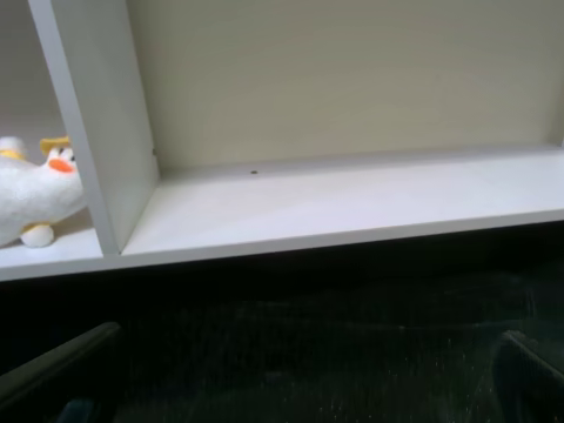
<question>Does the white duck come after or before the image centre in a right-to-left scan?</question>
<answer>after</answer>
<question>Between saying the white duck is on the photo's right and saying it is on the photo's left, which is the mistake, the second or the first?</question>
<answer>the first</answer>
